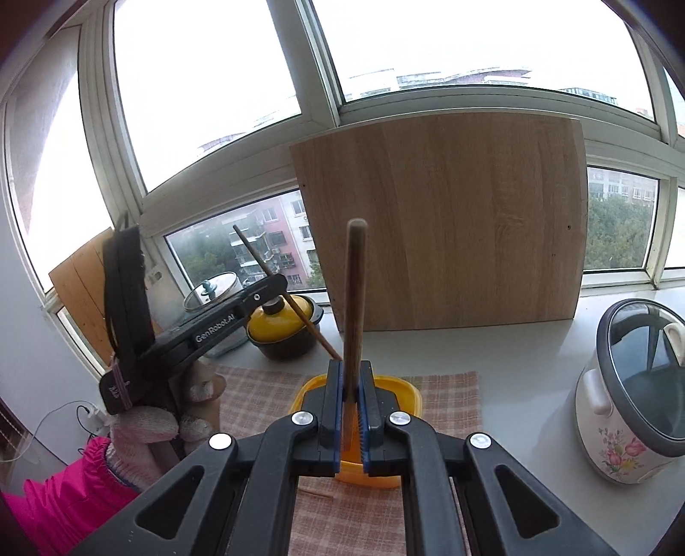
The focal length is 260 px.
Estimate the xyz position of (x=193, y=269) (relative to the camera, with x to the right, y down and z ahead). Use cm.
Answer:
(-52.9, -9.9, 81.4)

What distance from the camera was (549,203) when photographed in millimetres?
338

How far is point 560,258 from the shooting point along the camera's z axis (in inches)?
14.75

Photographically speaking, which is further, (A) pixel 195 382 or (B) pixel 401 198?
(B) pixel 401 198

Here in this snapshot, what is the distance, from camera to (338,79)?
394mm

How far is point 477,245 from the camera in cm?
42.1

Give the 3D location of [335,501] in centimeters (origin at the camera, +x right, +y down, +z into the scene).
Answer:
(-1.3, 28.9, 29.1)

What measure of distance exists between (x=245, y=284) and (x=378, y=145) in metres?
0.590

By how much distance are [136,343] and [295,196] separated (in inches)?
21.01

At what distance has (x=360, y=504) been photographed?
0.917 ft

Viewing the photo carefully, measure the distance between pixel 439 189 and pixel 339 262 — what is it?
236mm

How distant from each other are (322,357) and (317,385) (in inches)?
9.03

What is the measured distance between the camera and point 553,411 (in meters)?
0.293

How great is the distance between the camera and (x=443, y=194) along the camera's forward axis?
396 millimetres

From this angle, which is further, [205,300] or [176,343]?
[205,300]

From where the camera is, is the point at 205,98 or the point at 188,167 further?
the point at 188,167

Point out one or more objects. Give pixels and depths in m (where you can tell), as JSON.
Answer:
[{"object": "flowered rice cooker", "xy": [634, 394]}, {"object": "yellow bin", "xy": [411, 389], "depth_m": 0.272}, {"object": "checked cloth", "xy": [266, 385], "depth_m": 0.513}]

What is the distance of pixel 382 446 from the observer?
0.234 feet
